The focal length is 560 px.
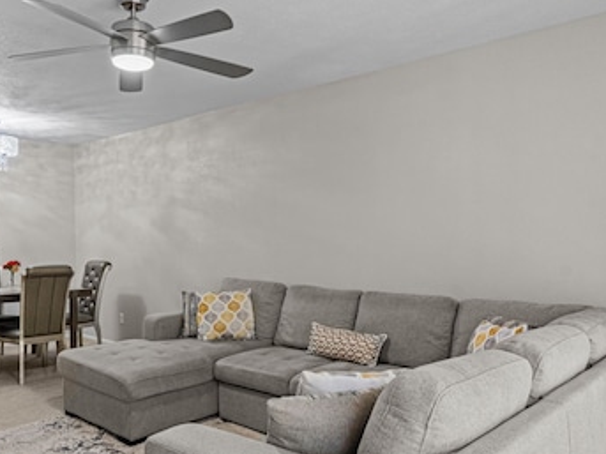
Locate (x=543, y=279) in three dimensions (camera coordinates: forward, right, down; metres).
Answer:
(3.46, 1.38, 0.32)

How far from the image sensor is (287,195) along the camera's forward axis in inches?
181

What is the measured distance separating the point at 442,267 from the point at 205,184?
7.77 ft

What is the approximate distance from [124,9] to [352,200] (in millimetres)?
2119

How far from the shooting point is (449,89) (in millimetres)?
3806

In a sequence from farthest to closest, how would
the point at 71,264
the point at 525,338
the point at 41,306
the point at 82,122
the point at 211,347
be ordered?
the point at 71,264 > the point at 82,122 > the point at 41,306 > the point at 211,347 > the point at 525,338

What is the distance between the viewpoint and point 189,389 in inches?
139

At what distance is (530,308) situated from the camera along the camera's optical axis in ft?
10.6

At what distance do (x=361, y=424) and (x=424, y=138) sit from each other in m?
2.69

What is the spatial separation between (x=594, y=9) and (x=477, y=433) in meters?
2.63

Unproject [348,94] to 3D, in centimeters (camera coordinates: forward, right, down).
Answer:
(426, 31, -96)

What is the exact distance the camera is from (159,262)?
5.65 meters

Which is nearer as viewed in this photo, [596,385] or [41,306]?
[596,385]

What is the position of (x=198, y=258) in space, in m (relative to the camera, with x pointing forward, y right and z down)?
(5.28, -1.01, 0.31)

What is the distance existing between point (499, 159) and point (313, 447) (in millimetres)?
2592

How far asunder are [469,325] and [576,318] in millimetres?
810

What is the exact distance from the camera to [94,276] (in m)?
5.65

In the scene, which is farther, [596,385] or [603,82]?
[603,82]

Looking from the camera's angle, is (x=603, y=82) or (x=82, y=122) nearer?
(x=603, y=82)

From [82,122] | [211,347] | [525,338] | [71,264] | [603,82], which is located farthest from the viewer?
[71,264]

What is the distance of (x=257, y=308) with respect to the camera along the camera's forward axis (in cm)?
433

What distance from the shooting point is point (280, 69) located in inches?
156

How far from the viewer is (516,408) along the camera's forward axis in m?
1.67
